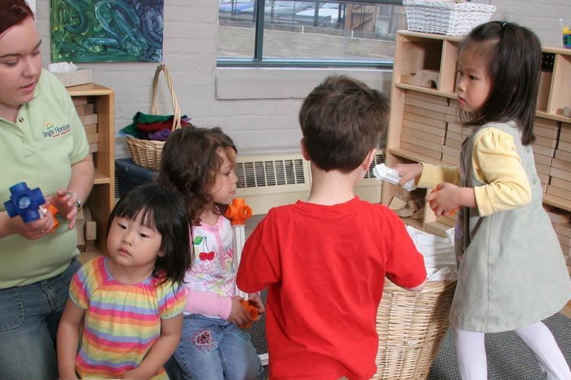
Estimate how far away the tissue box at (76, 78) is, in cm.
291.6
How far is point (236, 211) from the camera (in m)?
2.240
